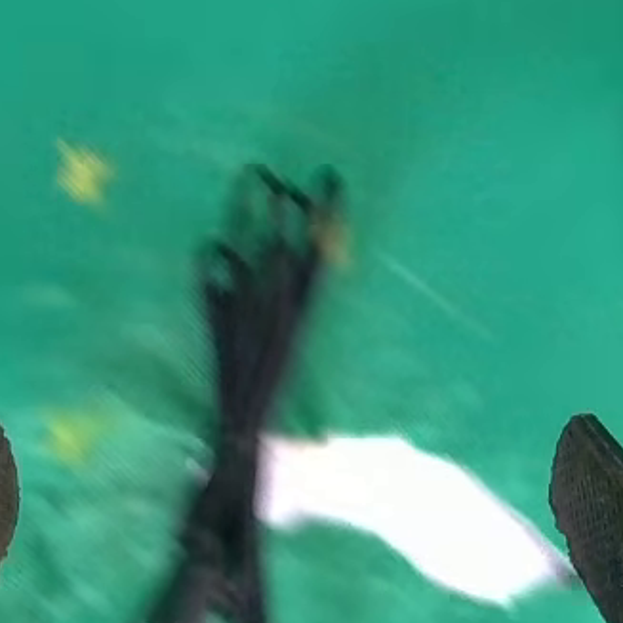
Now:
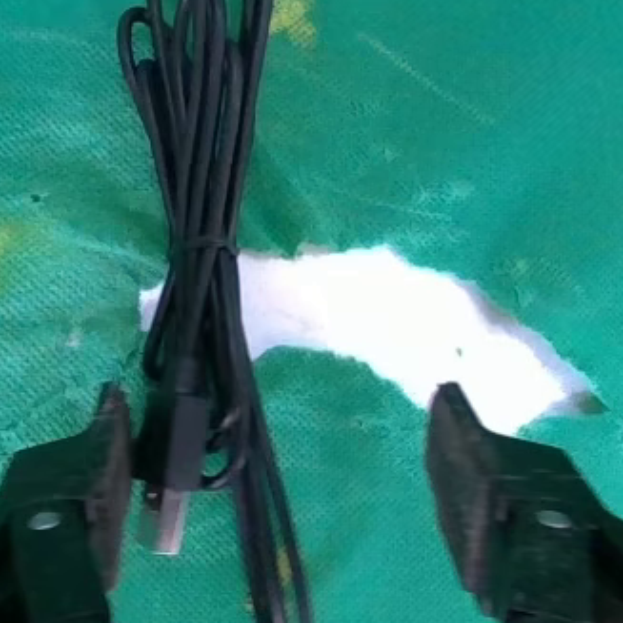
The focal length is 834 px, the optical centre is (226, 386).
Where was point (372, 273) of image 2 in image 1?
[386, 455]
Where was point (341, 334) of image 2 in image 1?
[361, 511]
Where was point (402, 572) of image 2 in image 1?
out of view
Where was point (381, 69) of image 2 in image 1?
[403, 291]
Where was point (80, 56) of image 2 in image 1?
[160, 274]
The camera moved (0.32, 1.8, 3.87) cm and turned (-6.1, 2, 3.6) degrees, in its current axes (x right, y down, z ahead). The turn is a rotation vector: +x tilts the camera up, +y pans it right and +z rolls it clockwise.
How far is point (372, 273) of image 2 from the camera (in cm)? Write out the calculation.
Match in image 1: (386, 455)
Lens distortion: small
Without the rotation = (386, 455) rotated by (6.1, -2, -3.6) degrees = (357, 357)
Shift in y = 357 - 273 = 84 px
Pixels from centre = 357 - 386 = -29 px
Depth = (focal length × move down - pixels from centre × move ahead) / shift = (834 × 1.8 - (-29) × 3.87) / 84 = (1501.2 - (-112.23)) / 84 = 1613.43 / 84 = 19.2 cm
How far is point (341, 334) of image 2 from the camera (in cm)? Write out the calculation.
Match in image 1: (361, 511)
Lens distortion: small
Without the rotation = (361, 511) rotated by (6.1, -2, -3.6) degrees = (335, 413)
Shift in y = 413 - 334 = 79 px
Pixels from centre = 413 - 386 = 27 px
Depth = (focal length × move down - pixels from centre × move ahead) / shift = (834 × 1.8 - 27 × 3.87) / 79 = (1501.2 - 104.49) / 79 = 1396.71 / 79 = 17.7 cm
